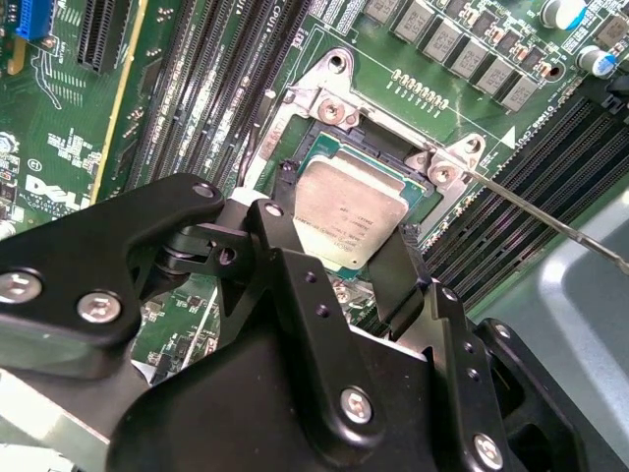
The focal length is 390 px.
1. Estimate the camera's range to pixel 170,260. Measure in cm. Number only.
9.8
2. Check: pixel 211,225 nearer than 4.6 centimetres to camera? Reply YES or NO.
NO
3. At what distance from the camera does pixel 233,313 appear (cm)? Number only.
10.4
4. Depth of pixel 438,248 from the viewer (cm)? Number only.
16.3
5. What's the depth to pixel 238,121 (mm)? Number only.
134
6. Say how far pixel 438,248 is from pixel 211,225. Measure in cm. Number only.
10.1
